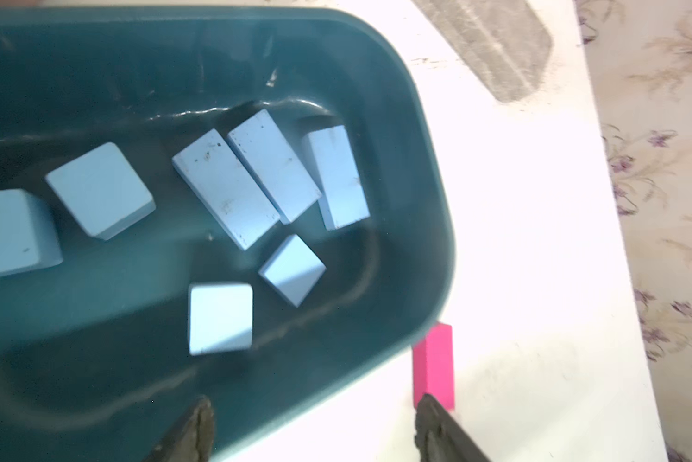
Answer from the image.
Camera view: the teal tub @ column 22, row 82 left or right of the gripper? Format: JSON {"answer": "left"}
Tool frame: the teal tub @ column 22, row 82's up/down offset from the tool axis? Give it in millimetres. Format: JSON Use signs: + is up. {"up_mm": 83}
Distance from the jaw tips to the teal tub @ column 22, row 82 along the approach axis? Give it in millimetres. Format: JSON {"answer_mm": 76}
